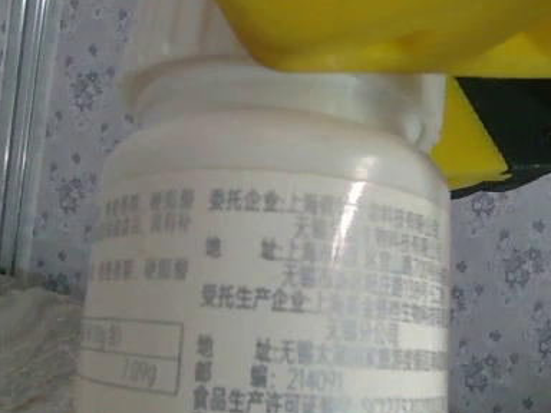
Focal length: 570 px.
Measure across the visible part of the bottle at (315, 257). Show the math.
Actual size ≈ 4.1 cm
Edge pixels: (91, 254), (449, 259)
Size in pixels = √((449 - 91)² + (259 - 254)²) = 358 px
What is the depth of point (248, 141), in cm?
5.5
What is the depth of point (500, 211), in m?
0.59
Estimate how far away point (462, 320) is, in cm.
62.3
